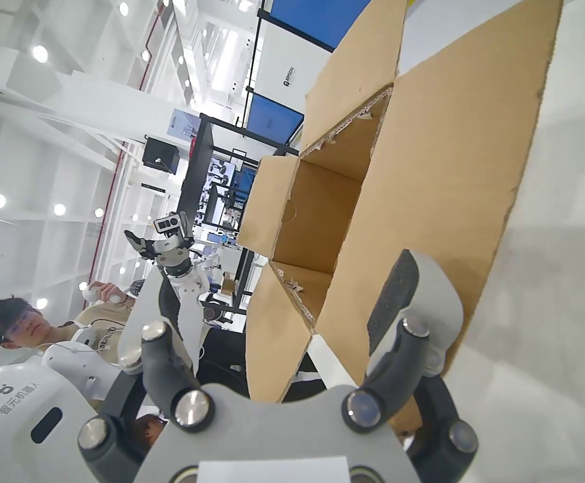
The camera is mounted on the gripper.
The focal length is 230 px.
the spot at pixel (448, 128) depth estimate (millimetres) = 151
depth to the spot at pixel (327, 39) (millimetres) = 2461
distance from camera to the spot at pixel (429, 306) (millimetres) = 81
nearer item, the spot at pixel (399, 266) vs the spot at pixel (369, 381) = spot at pixel (369, 381)
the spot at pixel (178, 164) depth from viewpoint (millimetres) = 4414
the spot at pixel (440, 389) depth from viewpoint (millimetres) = 81
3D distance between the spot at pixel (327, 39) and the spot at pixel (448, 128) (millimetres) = 3166
